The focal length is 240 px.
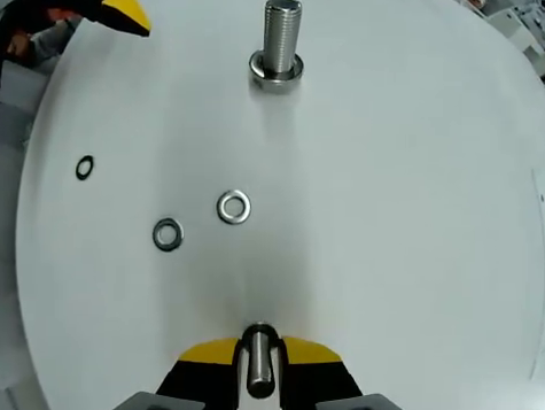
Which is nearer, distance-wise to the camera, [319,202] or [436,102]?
[319,202]

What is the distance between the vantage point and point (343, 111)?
156mm

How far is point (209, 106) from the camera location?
150mm

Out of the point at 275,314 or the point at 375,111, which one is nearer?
the point at 275,314

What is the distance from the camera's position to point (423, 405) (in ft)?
0.366

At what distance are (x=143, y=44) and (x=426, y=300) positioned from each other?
0.307m

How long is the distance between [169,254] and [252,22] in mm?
206

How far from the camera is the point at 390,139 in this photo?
15.5 cm

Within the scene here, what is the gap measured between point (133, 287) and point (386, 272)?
152 millimetres

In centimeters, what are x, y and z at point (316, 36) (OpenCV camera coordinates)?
(4.2, -15.0, 17.6)

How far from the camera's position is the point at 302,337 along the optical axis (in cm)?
12.1

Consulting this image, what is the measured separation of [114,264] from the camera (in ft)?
0.402

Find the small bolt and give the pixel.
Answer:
(258, 363)

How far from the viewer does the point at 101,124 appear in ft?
0.474

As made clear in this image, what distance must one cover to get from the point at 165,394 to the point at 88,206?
133 mm

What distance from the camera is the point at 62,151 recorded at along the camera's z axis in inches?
5.45

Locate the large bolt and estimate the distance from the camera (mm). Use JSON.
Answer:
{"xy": [278, 45], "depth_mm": 120}

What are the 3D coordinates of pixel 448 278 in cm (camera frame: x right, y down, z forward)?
(12.7, 4.7, 13.5)
